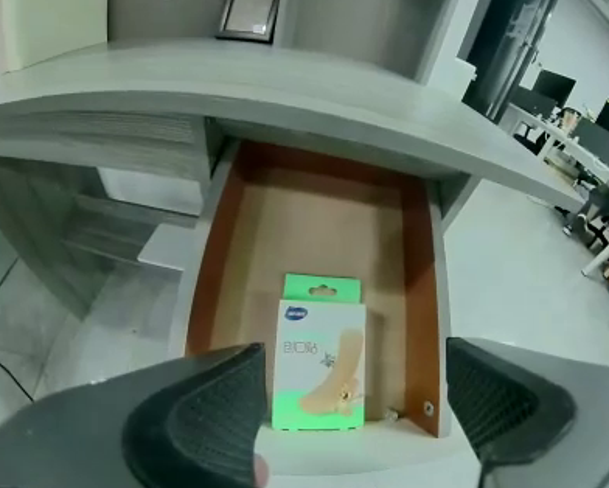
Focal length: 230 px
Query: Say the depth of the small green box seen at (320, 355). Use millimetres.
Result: 170
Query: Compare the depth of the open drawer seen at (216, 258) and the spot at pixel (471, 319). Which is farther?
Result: spot at pixel (471, 319)
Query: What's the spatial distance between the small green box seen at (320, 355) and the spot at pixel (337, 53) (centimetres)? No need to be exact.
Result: 53
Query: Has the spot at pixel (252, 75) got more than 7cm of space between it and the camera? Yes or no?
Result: yes
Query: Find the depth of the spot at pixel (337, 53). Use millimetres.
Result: 398
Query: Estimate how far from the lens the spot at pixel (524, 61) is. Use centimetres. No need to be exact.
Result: 145
